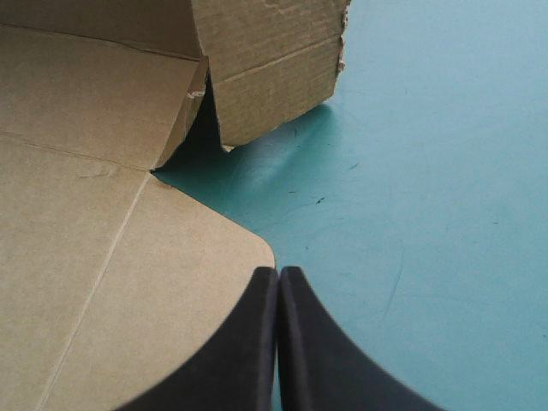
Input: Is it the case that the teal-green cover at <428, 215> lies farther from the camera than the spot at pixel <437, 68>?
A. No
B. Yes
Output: A.
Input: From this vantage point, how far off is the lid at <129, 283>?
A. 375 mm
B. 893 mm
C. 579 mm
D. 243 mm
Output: D.
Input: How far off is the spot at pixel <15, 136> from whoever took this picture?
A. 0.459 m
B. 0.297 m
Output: B.
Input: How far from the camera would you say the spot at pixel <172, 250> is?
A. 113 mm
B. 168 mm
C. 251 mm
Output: C.
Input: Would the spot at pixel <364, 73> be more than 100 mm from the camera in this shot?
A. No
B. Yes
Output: B.
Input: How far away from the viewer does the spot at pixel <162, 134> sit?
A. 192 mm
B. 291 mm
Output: B.
